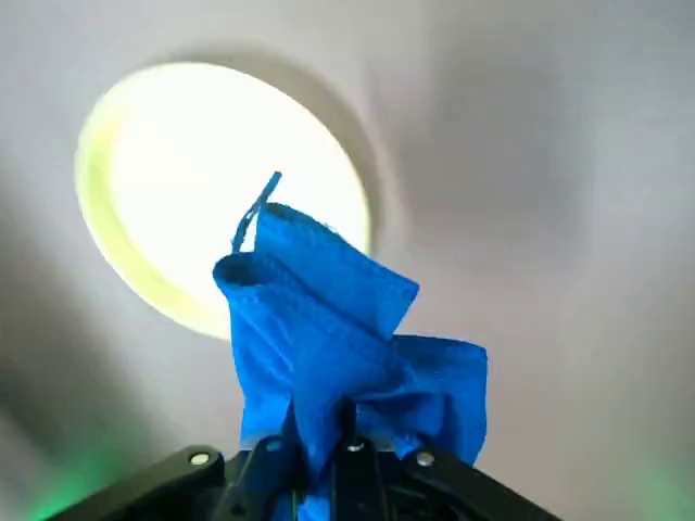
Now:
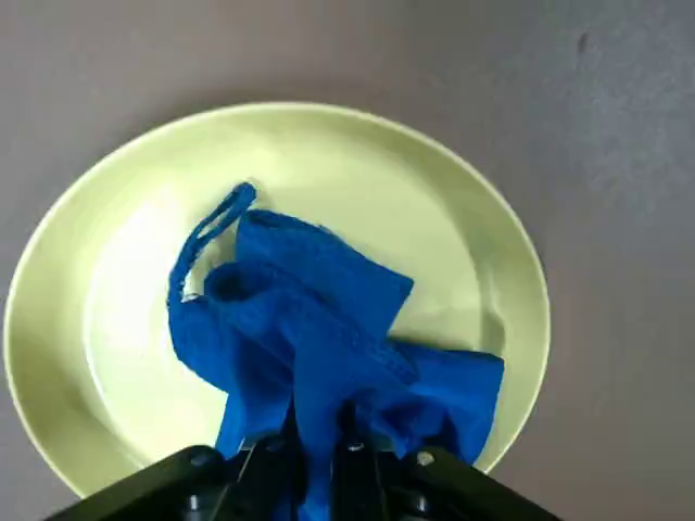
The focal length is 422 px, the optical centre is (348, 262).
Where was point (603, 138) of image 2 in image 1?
[468, 163]
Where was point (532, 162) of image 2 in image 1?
[422, 167]
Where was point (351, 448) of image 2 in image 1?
on the gripper
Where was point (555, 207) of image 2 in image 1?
[434, 197]
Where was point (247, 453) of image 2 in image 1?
on the gripper
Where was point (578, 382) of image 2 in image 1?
[440, 311]
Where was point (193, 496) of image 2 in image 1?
on the gripper
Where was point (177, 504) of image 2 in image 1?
on the gripper
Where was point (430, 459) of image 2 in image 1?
on the gripper
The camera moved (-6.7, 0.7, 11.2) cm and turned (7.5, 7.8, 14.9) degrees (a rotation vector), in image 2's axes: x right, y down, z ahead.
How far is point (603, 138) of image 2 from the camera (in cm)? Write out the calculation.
Same point in image 1: (468, 163)
Lens distortion: small
Corrected for the turn = (468, 163) rotated by (-7.5, -7.8, -14.9) degrees = (385, 202)
Shift in x = 385 - 603 = -218 px
Pixels from centre = 385 - 348 = 37 px
Depth = (focal length × move right - pixels from centre × move ahead) / shift = (422 × (-6.7) - 37 × 11.2) / (-218) = (-2827.4 - 414.4) / (-218) = -3241.8 / (-218) = 14.9 cm
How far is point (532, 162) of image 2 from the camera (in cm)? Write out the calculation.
Same point in image 1: (422, 167)
Lens distortion: small
Corrected for the turn = (422, 167) rotated by (-7.5, -7.8, -14.9) degrees = (344, 216)
Shift in x = 344 - 532 = -188 px
Pixels from centre = 344 - 348 = -4 px
Depth = (focal length × move right - pixels from centre × move ahead) / shift = (422 × (-6.7) - (-4) × 11.2) / (-188) = (-2827.4 - (-44.8)) / (-188) = -2782.6 / (-188) = 14.8 cm
